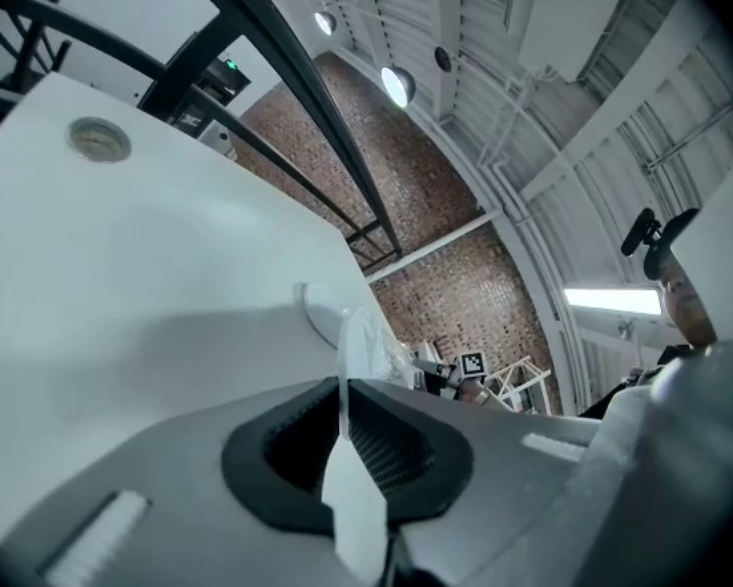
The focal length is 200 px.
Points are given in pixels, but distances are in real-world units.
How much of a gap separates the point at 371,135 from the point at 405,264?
2.432 meters

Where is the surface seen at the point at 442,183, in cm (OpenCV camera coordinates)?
(121.9, -170.1, 284.4)

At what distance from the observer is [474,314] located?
9.293 feet

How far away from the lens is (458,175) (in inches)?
109.49

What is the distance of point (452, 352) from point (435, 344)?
0.954ft

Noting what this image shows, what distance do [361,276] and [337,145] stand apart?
453mm

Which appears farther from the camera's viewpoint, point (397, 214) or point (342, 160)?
point (397, 214)

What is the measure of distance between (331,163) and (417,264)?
2.371 m

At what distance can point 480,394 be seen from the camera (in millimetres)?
457

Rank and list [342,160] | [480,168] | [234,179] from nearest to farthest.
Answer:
[234,179] → [342,160] → [480,168]

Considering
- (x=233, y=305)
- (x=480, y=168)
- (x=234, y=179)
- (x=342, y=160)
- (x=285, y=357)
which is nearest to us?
(x=233, y=305)

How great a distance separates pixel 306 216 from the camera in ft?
1.524

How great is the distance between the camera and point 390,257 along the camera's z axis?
9.991 ft

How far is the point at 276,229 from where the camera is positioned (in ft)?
0.984

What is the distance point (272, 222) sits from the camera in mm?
296

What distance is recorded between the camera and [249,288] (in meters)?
0.191

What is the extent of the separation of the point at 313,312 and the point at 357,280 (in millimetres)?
350

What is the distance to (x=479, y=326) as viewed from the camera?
282.0 centimetres

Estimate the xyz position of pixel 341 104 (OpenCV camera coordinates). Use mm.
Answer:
(-400, -3806, 3088)

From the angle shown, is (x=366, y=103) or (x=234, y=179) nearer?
(x=234, y=179)

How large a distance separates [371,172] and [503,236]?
90.25 inches

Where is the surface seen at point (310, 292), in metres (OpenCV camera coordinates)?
(-0.090, -0.002, 0.315)
